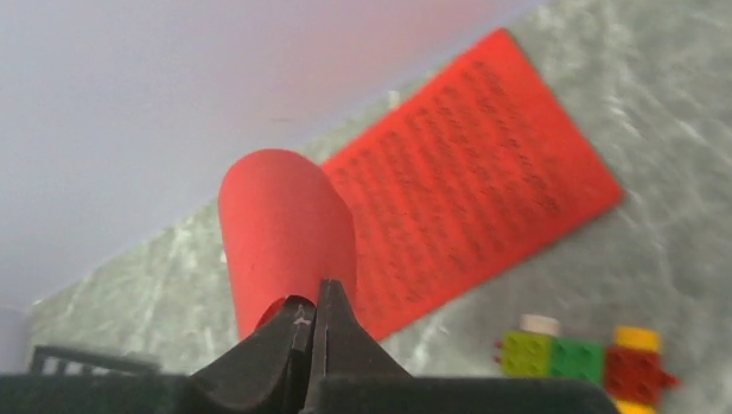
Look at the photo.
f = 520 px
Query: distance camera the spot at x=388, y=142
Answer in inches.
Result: It's 21.2 in away.
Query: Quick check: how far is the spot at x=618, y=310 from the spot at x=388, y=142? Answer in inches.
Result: It comes to 10.5 in.
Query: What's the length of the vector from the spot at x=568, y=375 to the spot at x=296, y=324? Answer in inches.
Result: I'd say 11.6 in.
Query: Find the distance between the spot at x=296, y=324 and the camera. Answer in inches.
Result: Looks like 4.0 in.
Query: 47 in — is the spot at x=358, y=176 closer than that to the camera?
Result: Yes.
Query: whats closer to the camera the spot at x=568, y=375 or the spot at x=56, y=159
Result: The spot at x=568, y=375 is nearer.
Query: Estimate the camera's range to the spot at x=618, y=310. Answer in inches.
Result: Roughly 15.0 in from the viewpoint.
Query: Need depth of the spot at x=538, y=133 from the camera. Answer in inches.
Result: 17.8 in from the camera.
